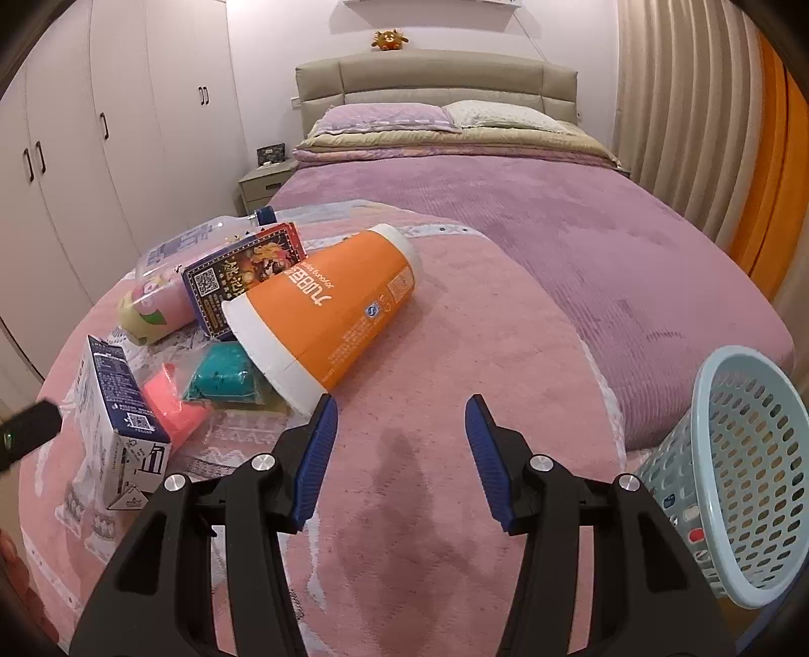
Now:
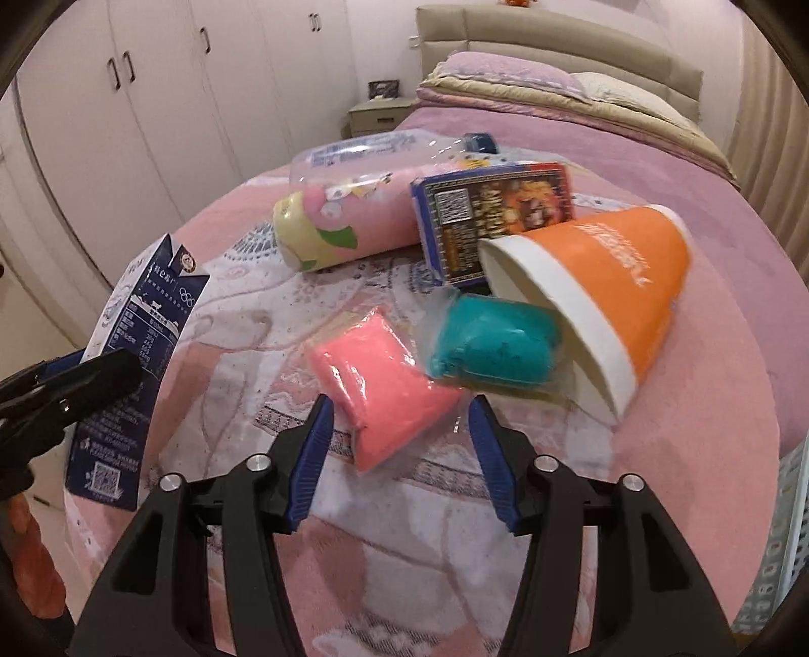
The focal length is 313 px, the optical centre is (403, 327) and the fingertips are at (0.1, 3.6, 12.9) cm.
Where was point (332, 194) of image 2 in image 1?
[147, 288]
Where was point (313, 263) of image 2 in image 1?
[144, 338]
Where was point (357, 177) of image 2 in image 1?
[163, 271]
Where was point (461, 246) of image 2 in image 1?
[216, 309]
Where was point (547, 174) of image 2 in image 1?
[273, 236]
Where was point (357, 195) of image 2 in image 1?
[160, 286]
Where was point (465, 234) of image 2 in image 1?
[217, 299]
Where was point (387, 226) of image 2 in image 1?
[179, 304]
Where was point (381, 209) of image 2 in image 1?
[174, 293]
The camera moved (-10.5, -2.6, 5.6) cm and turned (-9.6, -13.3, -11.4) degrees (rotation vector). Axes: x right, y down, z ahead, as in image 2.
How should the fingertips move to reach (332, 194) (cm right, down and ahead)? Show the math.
Match in image 1: (147, 288)
Lens distortion: too large to triangulate
Estimated depth ≈ 16.2 cm
Right of the camera ≈ -4.0 cm
Down from the camera ≈ -7.5 cm
Offset = (right, down, depth) - fingertips = (-4.0, -7.5, 16.2) - (0.1, 3.6, 12.9) = (-4.1, -11.1, 3.3) cm
Between the fingers? no
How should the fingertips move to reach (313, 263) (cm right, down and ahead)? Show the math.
Match in image 1: (144, 338)
Lens distortion: too large to triangulate
Estimated depth ≈ 17.7 cm
Right of the camera ≈ -5.4 cm
Down from the camera ≈ -3.8 cm
Offset = (right, down, depth) - fingertips = (-5.4, -3.8, 17.7) - (0.1, 3.6, 12.9) = (-5.5, -7.4, 4.8) cm
Between the fingers? no
